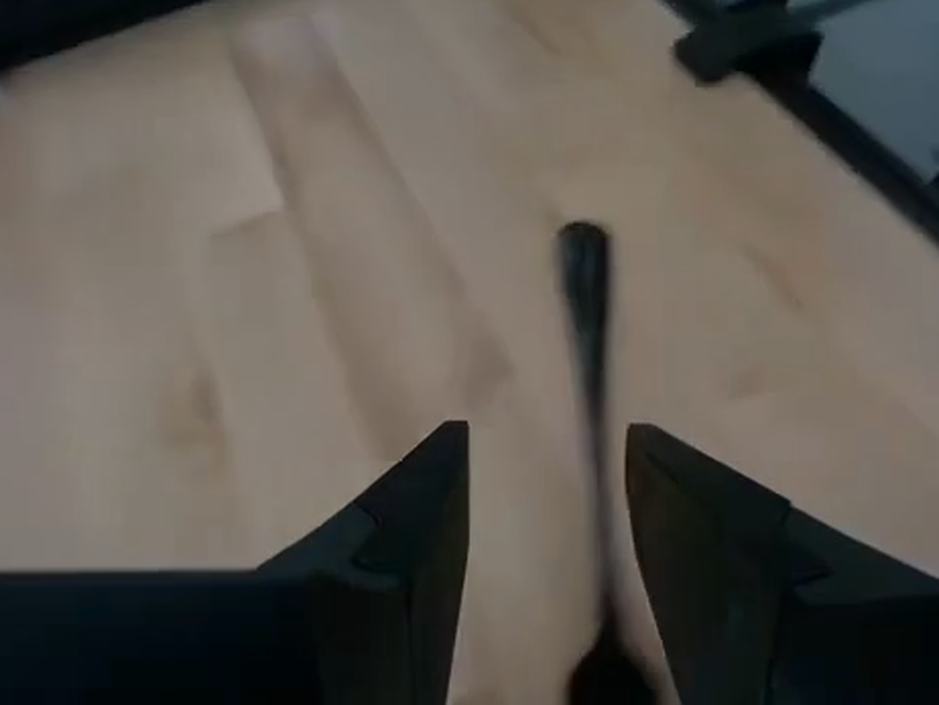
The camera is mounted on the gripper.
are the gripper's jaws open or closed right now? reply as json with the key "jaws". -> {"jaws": "open"}
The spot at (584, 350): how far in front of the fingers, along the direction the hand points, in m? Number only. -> 0.105
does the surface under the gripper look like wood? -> yes, it looks like wood
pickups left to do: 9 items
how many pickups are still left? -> 9 items left
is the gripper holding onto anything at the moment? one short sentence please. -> it doesn't look like it's gripping anything.
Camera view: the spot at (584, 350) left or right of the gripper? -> right
